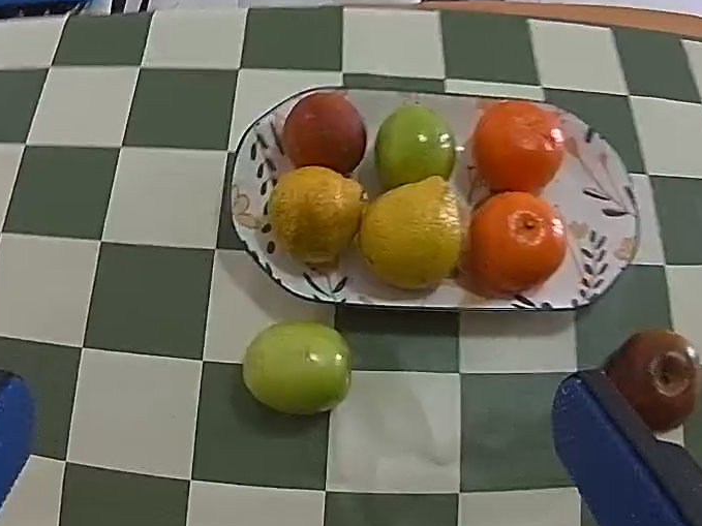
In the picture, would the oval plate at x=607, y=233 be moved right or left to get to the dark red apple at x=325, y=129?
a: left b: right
a
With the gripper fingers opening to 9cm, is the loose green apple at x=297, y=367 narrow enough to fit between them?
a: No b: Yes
b
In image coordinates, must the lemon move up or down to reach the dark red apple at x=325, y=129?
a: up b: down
a
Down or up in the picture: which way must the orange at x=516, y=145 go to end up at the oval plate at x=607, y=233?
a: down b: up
a
